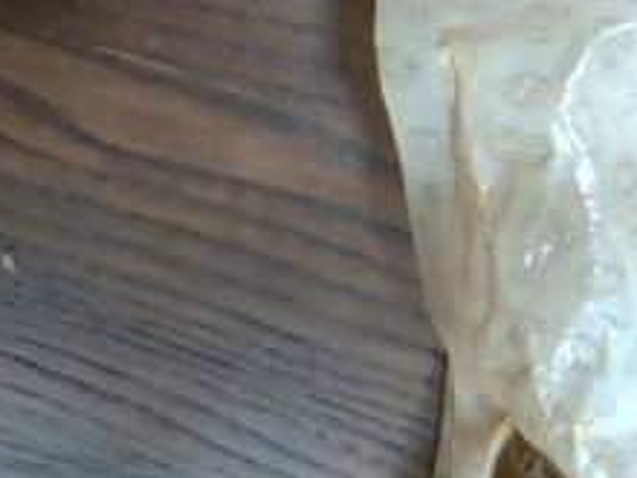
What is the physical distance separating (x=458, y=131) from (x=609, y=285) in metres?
0.028

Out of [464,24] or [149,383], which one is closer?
[464,24]

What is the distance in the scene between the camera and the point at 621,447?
0.139 meters

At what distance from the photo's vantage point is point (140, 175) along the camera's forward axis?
0.152 meters

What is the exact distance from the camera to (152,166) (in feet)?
0.499

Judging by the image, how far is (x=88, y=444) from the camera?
6.65 inches

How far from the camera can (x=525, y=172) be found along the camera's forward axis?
0.441 ft

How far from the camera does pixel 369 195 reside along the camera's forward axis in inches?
6.15

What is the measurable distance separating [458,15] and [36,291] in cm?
8.1

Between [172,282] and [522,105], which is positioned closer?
[522,105]

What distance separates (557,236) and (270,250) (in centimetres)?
4.5

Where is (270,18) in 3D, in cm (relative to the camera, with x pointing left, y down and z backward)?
(0.8, -3.3, -14.6)

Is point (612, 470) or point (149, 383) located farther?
point (149, 383)

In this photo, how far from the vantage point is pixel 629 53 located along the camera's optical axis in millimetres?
128

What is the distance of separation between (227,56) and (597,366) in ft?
0.226

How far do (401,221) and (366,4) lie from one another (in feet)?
0.114

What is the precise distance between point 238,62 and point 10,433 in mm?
80

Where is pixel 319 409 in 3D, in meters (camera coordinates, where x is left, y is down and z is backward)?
(0.000, 0.030, -0.169)

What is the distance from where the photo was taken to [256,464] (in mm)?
172

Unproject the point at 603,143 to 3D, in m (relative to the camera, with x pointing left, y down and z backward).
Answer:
(-0.035, -0.012, -0.130)

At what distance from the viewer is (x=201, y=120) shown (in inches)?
5.91
